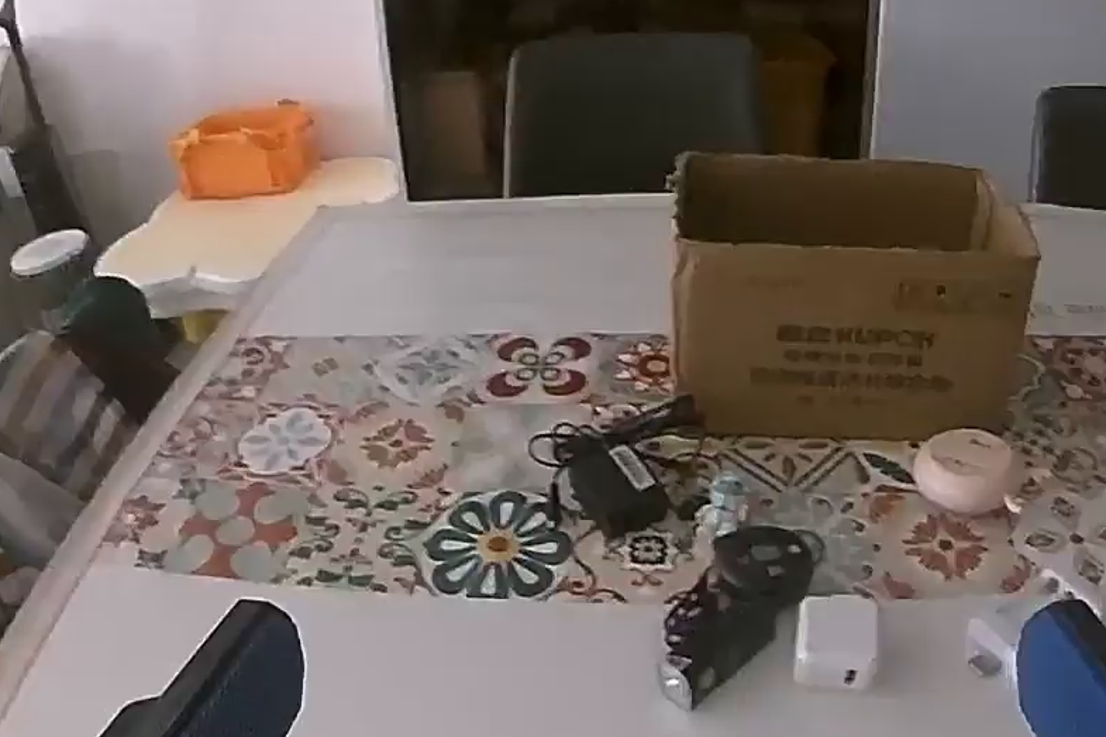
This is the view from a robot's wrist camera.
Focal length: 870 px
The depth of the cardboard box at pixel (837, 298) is 0.527 metres.
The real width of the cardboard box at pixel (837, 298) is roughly 0.229 metres.
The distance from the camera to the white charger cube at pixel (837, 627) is 0.425 metres.
